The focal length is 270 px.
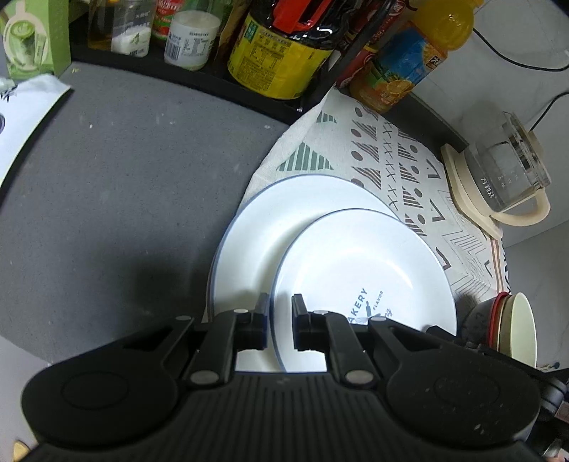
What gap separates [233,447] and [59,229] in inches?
8.09

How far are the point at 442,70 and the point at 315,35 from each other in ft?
1.057

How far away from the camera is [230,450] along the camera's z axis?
0.119 feet

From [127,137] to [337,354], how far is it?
239mm

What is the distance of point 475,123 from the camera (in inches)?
16.48

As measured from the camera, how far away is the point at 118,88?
0.208 meters

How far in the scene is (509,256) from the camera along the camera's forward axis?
0.593 metres

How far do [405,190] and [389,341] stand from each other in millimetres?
309

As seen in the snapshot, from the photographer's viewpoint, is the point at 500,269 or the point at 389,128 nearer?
the point at 389,128

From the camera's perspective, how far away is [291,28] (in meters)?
0.179

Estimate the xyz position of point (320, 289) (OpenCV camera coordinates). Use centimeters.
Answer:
(2.7, 3.8, 18.6)

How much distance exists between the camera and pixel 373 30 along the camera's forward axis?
164 mm

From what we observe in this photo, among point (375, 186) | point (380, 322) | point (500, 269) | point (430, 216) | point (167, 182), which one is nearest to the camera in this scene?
point (380, 322)

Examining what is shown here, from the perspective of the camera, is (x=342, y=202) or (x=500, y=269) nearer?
(x=342, y=202)

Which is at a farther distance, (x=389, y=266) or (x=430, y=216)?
(x=430, y=216)

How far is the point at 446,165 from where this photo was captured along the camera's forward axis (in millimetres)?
422

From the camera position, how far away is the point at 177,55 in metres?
0.217

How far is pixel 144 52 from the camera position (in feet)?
0.715

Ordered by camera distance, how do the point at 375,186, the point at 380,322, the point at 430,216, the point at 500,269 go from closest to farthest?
the point at 380,322 → the point at 375,186 → the point at 430,216 → the point at 500,269

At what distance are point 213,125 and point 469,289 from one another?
0.432 meters

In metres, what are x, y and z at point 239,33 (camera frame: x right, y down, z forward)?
(-0.048, -0.224, 0.226)

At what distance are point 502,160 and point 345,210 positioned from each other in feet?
1.192

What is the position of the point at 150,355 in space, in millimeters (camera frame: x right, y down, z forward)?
(-39, 35, 64)
